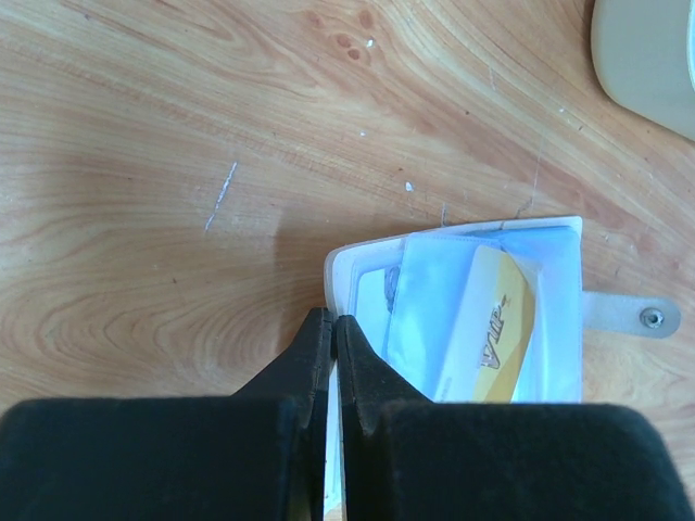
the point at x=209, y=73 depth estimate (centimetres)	12.9
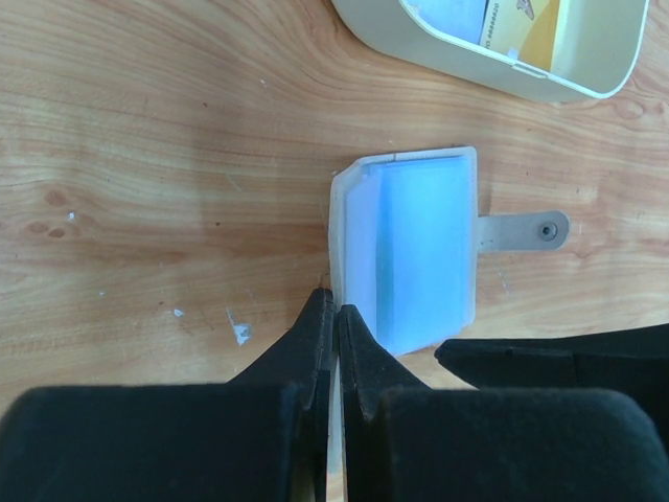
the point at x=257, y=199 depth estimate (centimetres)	18.6
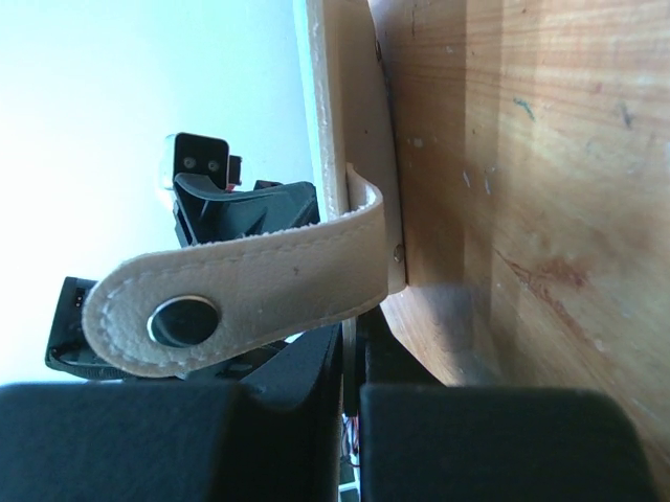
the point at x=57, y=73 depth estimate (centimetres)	57.5
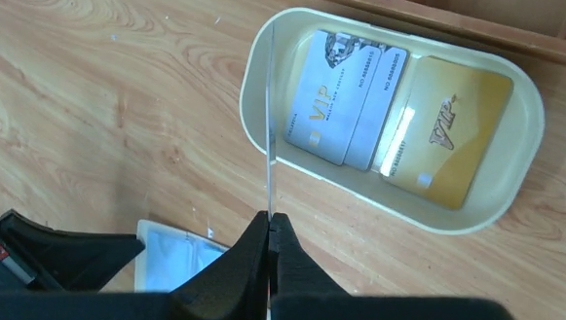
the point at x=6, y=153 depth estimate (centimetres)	60.2
